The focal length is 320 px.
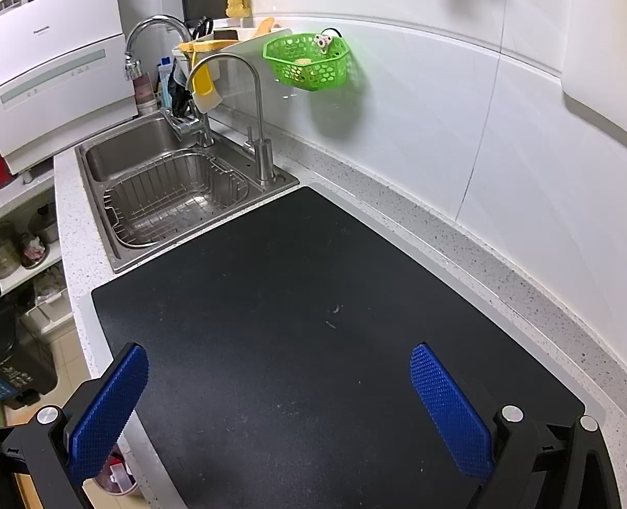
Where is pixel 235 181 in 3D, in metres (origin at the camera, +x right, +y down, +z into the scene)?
(-0.166, -0.159, 0.660)

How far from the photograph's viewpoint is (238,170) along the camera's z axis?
0.679 metres

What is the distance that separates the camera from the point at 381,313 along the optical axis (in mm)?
418

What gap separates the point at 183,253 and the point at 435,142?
16.95 inches

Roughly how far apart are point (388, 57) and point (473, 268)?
1.147ft

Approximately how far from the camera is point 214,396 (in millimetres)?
323

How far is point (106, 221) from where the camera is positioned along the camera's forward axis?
1.810 feet

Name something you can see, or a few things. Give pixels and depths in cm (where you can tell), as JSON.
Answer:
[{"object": "dark bin", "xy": [4, 363]}, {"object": "mat", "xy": [303, 322], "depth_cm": 40.3}]

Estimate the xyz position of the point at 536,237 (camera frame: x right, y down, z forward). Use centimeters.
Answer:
(30.9, -2.4, 35.8)

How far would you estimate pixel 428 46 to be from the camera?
345mm

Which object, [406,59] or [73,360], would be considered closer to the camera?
[406,59]

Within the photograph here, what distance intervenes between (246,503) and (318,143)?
2.039 feet

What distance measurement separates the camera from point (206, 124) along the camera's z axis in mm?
737

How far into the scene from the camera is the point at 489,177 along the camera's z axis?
382 millimetres

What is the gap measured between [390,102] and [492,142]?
176mm

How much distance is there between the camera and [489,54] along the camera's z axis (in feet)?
0.947

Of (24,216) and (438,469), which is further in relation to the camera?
(24,216)

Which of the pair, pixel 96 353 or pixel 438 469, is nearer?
pixel 438 469
